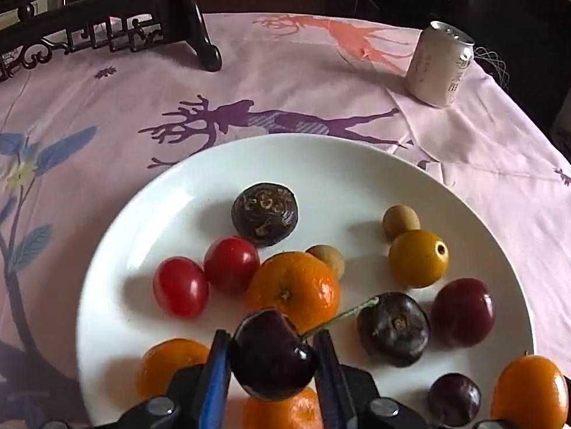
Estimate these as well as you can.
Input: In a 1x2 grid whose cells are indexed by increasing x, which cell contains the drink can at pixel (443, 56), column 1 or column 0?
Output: column 1
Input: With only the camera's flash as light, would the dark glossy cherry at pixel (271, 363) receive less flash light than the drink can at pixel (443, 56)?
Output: no
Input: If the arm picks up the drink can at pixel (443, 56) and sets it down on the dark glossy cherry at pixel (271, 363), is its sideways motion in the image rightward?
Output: no
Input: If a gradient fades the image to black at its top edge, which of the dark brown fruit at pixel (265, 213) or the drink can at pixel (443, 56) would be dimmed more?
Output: the drink can
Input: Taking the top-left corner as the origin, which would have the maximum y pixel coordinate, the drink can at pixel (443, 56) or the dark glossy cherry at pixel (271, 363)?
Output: the dark glossy cherry
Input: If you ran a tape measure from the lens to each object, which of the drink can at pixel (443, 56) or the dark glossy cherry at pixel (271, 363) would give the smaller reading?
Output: the dark glossy cherry
